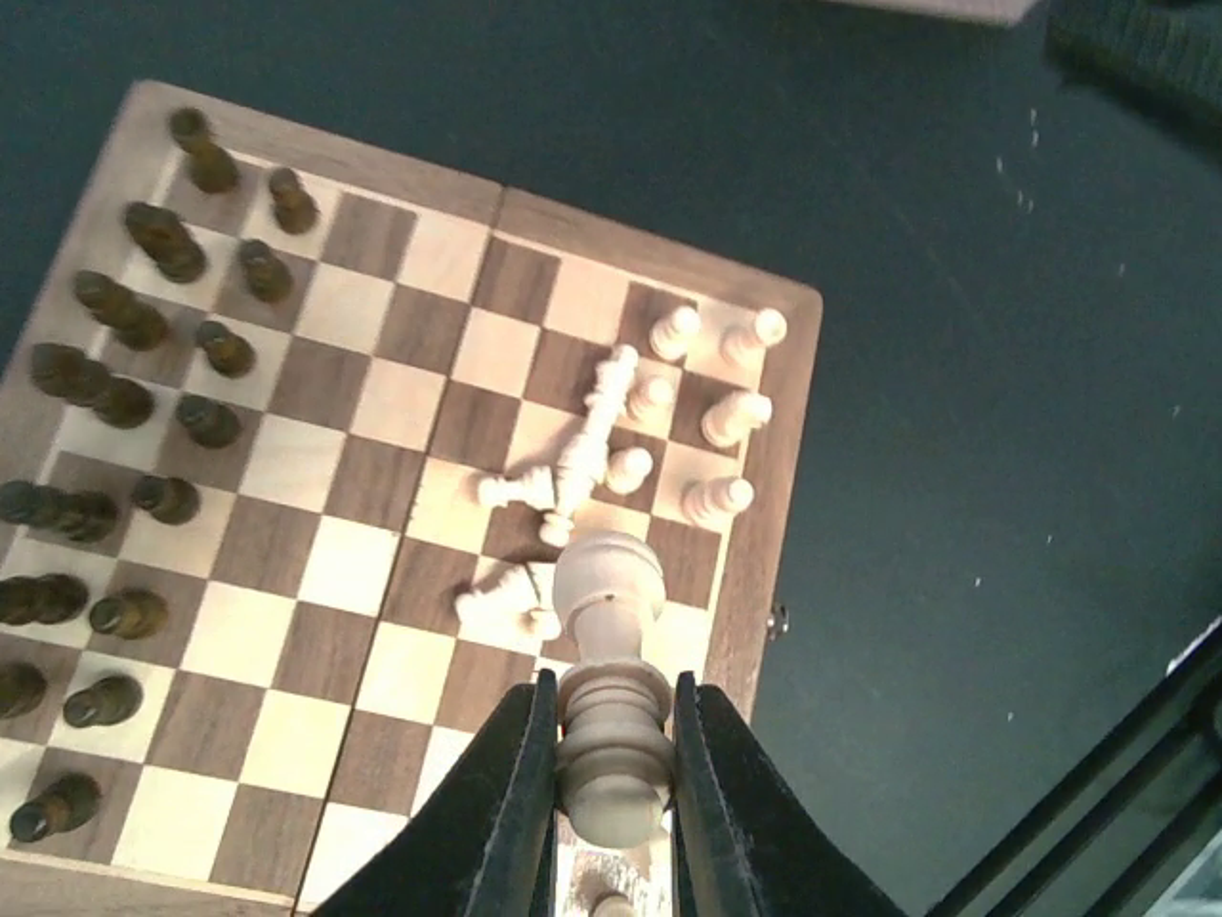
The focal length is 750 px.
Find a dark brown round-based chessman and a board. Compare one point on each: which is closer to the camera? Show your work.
Dark brown round-based chessman: at (69, 801), depth ≈ 22.4 cm
Board: at (316, 682), depth ≈ 25.5 cm
Depths: 22.4 < 25.5
Answer: dark brown round-based chessman
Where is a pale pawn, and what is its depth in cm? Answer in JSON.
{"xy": [739, 411], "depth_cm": 27.0}
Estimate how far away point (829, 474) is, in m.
0.34
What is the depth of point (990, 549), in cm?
34.6
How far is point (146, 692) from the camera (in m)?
0.24
